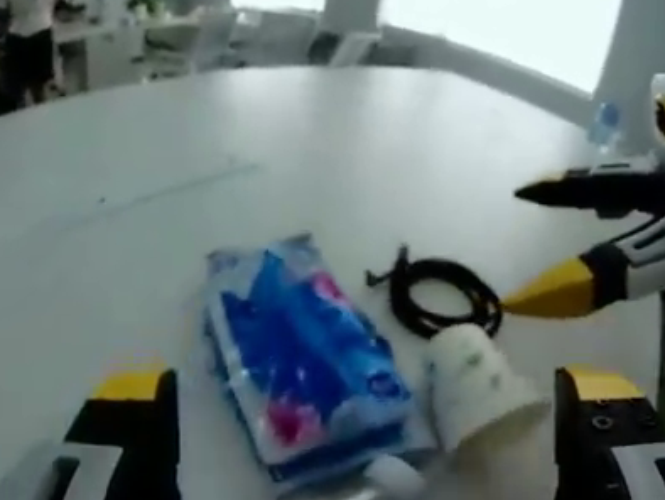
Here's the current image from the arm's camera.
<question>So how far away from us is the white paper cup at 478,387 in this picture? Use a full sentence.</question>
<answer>The image puts the white paper cup at 478,387 at a depth of 7.2 inches.</answer>
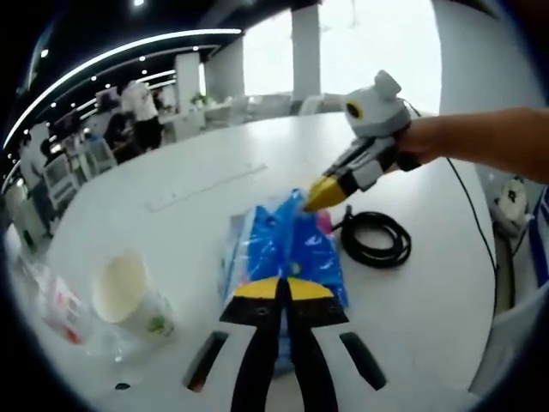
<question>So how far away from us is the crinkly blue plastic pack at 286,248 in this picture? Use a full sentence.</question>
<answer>The image puts the crinkly blue plastic pack at 286,248 at a depth of 5.7 inches.</answer>
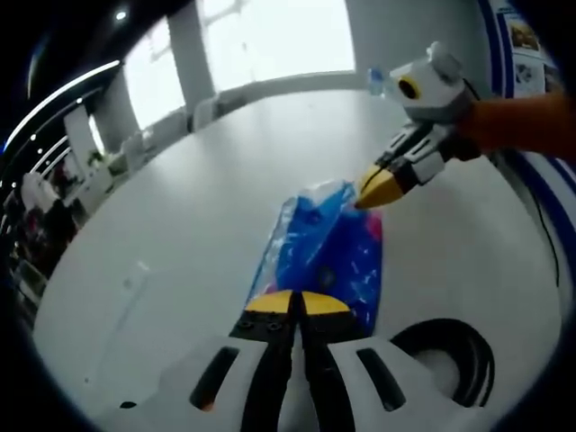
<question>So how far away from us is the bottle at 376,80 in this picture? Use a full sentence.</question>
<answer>The image puts the bottle at 376,80 at a depth of 36.1 inches.</answer>
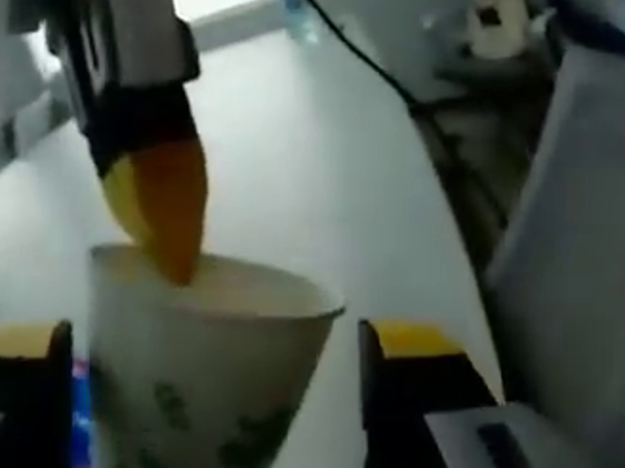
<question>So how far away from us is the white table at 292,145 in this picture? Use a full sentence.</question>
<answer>The image puts the white table at 292,145 at a depth of 24.5 inches.</answer>
